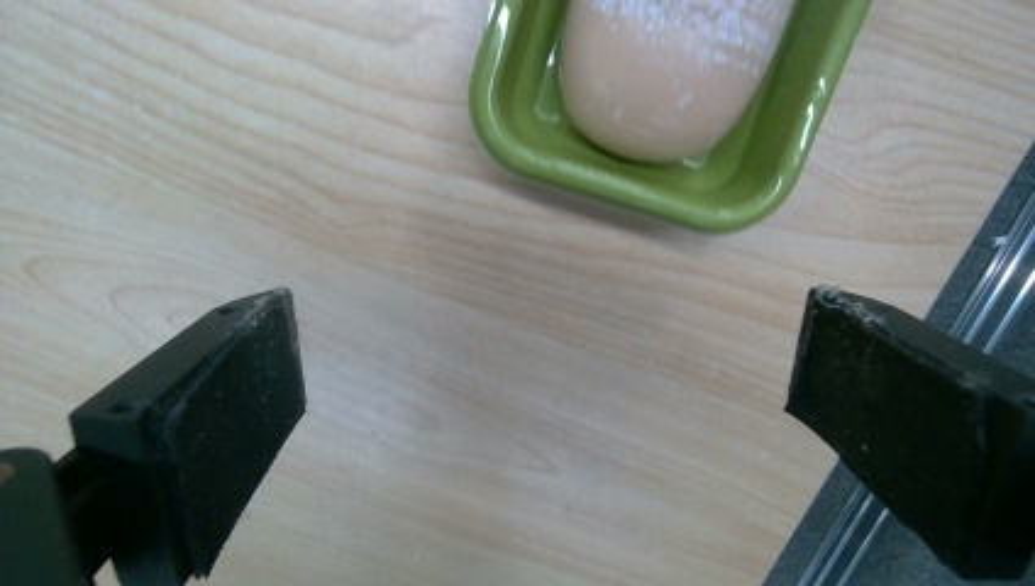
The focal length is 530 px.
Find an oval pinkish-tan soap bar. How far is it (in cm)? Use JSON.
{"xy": [667, 59], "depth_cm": 13.4}
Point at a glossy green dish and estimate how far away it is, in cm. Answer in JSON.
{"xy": [716, 191], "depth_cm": 14.9}
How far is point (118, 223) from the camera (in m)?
0.184
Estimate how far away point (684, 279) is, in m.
0.186
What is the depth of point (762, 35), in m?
0.131
